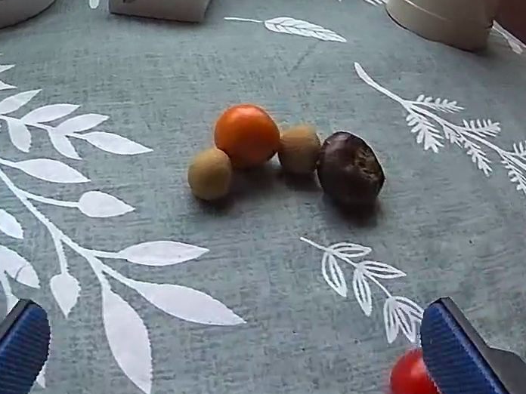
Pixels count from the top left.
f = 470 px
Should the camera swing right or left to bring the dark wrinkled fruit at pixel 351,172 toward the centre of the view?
Right
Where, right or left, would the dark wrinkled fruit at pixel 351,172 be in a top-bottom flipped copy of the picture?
Right
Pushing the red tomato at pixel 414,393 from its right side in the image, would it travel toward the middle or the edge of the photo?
The middle
